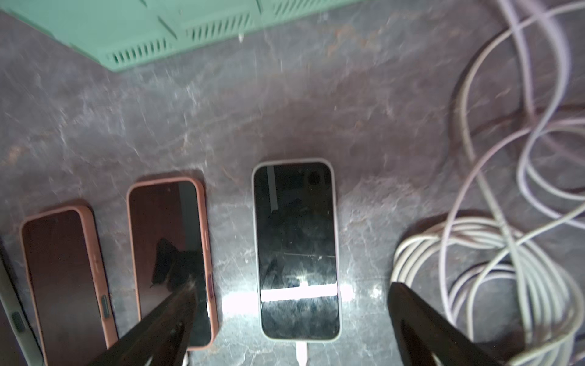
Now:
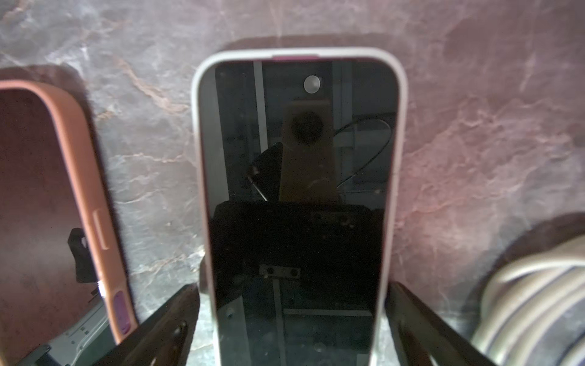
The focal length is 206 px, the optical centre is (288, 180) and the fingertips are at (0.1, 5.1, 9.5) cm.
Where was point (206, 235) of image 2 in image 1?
[254, 239]
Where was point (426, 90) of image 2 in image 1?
[346, 169]
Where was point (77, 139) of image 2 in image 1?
[201, 199]
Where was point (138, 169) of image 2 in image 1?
[223, 210]
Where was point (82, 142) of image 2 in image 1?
[202, 200]
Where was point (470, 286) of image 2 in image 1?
[386, 260]
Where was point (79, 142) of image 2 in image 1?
[202, 200]
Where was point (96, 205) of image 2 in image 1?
[205, 228]
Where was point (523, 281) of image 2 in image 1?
[406, 249]
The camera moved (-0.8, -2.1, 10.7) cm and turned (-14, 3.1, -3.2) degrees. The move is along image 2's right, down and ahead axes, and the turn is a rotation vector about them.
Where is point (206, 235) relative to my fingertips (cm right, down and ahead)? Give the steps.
In image 1: (254, 239)
Lens distortion: small, but non-square pixels can throw off triangulation
Depth ≈ 8.9 cm
Right of the camera ≈ -3.6 cm
Down from the camera ≈ 2.2 cm
Offset = (right, down, depth) − fingertips = (-3.6, 2.2, 8.9) − (0.1, 5.1, 9.5) = (-3.7, -2.9, -0.6) cm
Between the fingers? no
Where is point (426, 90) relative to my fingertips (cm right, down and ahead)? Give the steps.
In image 1: (346, 169)
Lens distortion: small
With the camera's turn undone = (346, 169) rotated by (14, -3.1, 3.2) degrees = (338, 120)
Parallax in x = 338 − 426 = -88 px
Pixels from centre = 338 − 288 = 50 px
Depth = (focal length × move right − pixels from centre × move ahead) / parallax = (206 × (-0.8) − 50 × 10.7) / (-88) = (-164.8 − 535) / (-88) = -699.8 / (-88) = 8.0 cm
Right of the camera ≈ 5.4 cm
Down from the camera ≈ -3.2 cm
Offset = (right, down, depth) − fingertips = (5.4, -3.2, 8.0) − (0.1, 5.1, 9.5) = (5.3, -8.3, -1.5) cm
Between the fingers? no
